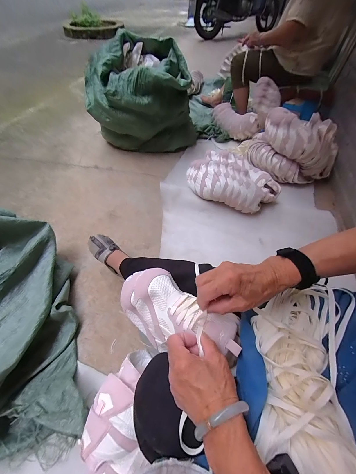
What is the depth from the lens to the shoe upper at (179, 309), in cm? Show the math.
Edges: (123, 283), (237, 357)
Actual size across the line of sight ≈ 25.0 cm
Size in the image = √((237 - 123)² + (357 - 283)²) = 136 px
Focal length ≈ 200 px
Depth = focal length × actual size / size in the image = 200 × 25.0 / 136 = 36.8 cm
